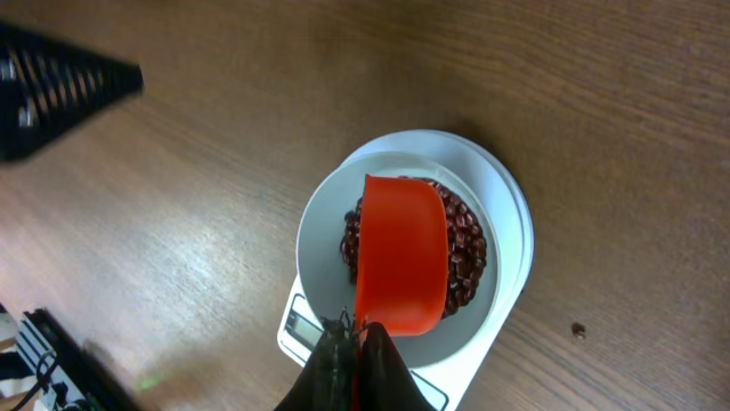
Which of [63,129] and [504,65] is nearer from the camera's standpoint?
[63,129]

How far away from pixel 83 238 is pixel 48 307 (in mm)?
138

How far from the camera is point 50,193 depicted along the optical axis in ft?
1.706

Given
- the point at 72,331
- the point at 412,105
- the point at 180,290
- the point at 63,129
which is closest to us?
the point at 63,129

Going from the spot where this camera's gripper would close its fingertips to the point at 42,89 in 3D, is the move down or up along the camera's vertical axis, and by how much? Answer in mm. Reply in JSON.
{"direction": "up", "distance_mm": 90}

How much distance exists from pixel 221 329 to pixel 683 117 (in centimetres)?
41.0

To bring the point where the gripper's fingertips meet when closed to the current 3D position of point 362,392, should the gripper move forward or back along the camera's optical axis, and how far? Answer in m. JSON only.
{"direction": "back", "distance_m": 0.022}

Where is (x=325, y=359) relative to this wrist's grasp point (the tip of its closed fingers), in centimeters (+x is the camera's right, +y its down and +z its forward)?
(-0.7, -0.5, -2.3)

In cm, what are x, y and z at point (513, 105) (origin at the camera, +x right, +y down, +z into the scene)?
(10.5, -6.8, 25.4)

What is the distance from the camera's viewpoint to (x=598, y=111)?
0.233m

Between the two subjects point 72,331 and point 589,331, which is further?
point 72,331

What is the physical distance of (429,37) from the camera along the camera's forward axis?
279 millimetres

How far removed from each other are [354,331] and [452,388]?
202mm

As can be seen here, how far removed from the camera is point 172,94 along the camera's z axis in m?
0.404

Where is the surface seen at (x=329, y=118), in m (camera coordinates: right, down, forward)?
(-0.028, -0.074, 0.318)

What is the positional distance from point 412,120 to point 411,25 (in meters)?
0.074

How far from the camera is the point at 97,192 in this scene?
0.470 metres

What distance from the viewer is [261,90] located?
0.350 m

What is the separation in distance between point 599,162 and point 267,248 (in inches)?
10.81

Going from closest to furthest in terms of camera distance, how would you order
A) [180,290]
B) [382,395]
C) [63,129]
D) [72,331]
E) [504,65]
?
[382,395] < [63,129] < [504,65] < [180,290] < [72,331]

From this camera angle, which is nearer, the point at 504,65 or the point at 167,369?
the point at 504,65

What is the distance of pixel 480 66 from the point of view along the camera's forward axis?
10.37 inches

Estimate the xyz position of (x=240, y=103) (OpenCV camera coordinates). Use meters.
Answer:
(-0.119, -0.099, 0.362)

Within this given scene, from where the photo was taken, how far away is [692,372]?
0.214 metres

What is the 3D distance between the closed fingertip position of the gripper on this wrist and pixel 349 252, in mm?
159

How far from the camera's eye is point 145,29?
0.425 meters

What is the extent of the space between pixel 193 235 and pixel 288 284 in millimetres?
130
